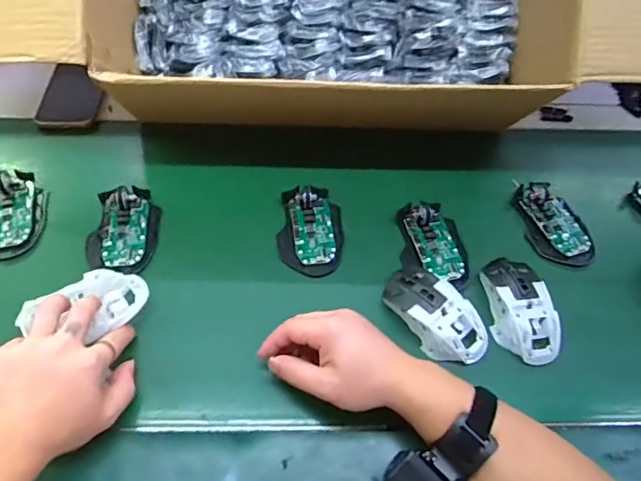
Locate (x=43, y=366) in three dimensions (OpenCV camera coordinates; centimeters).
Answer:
(-21.7, 9.9, 39.1)

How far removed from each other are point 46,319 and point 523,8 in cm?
64.3

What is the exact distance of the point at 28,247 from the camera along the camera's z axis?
1.800 feet

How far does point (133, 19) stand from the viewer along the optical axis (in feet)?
2.040

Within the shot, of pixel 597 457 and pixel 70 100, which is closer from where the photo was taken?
pixel 597 457

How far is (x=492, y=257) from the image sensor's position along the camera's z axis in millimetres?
563

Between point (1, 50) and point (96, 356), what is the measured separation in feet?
1.082

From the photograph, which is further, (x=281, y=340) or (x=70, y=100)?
(x=70, y=100)

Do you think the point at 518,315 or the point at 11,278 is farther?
the point at 11,278

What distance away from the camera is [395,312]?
0.525 meters

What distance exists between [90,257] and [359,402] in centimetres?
33.0

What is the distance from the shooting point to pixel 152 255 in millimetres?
548

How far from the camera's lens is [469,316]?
1.640ft

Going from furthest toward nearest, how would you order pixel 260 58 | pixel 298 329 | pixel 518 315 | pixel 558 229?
pixel 260 58
pixel 558 229
pixel 518 315
pixel 298 329

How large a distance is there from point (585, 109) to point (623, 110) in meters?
0.049

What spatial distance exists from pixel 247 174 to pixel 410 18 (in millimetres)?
286

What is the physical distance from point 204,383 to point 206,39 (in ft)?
1.369

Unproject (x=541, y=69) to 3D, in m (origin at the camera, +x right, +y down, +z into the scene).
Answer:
(0.255, -0.196, 0.576)

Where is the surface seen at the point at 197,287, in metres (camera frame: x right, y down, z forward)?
(-0.132, 0.050, 0.535)

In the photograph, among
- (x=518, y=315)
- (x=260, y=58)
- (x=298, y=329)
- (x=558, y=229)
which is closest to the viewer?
(x=298, y=329)

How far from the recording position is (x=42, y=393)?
38.3cm

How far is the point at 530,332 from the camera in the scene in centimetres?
49.4

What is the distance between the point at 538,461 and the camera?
385mm
